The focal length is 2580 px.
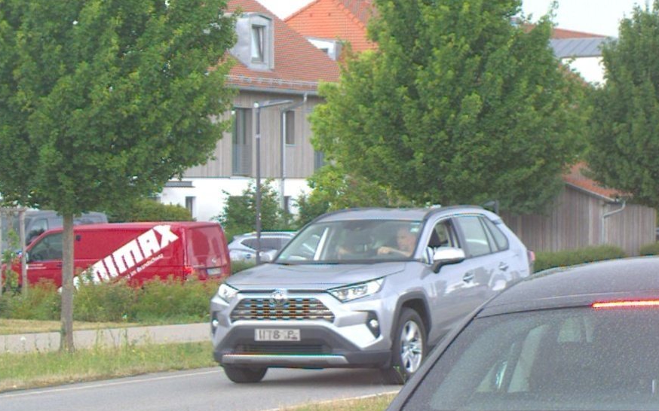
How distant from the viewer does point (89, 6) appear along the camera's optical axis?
32.3 meters

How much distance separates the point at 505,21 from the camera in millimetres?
43492

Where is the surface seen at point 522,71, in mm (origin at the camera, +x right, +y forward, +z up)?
(3199, 43050, 2208)

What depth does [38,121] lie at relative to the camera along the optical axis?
32709mm

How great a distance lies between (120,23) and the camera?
32492mm

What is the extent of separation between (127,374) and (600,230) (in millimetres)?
47810

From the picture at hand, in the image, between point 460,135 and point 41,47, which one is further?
point 460,135

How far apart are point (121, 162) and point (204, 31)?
1.98 metres

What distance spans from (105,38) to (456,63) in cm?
1208

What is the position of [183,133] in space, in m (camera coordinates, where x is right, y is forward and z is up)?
(-1.84, 32.50, 0.90)

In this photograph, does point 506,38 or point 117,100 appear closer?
point 117,100

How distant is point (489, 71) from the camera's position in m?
43.3

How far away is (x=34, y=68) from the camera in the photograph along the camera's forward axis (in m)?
32.4

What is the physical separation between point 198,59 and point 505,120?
11.7 metres

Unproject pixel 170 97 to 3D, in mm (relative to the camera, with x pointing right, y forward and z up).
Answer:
(-1995, 32476, 1355)

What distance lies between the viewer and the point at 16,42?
3205cm

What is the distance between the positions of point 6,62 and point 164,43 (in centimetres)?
200

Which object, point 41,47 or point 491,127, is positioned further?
point 491,127

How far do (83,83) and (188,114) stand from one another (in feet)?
4.70

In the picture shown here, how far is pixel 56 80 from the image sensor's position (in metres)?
32.1

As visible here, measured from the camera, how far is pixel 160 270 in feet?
171
